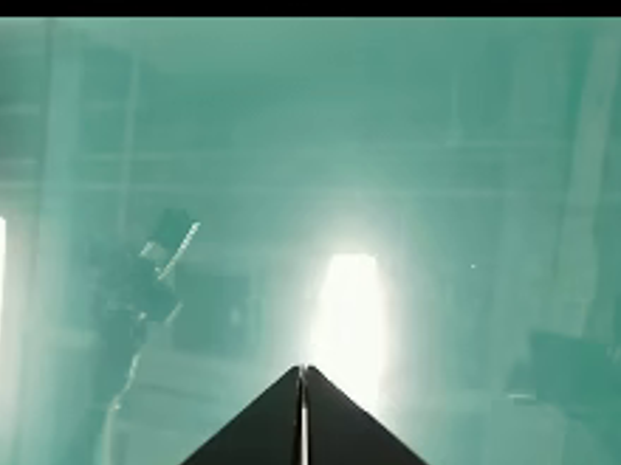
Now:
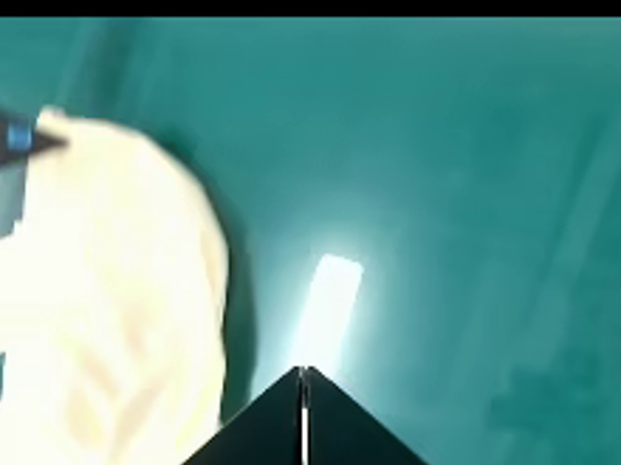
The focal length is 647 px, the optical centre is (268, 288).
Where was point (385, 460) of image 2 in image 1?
on the gripper
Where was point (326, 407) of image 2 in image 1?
on the gripper
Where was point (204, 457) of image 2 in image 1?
on the gripper
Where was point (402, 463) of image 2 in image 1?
on the gripper
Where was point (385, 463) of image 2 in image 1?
on the gripper
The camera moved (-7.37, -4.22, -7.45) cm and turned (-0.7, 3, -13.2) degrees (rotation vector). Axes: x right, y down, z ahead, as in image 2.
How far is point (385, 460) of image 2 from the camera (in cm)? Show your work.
In image 1: it moves with the camera, so can't triangulate
Estimated depth ≈ 11.5 cm
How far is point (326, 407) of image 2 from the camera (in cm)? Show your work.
In image 1: it moves with the camera, so can't triangulate
Estimated depth ≈ 14.0 cm
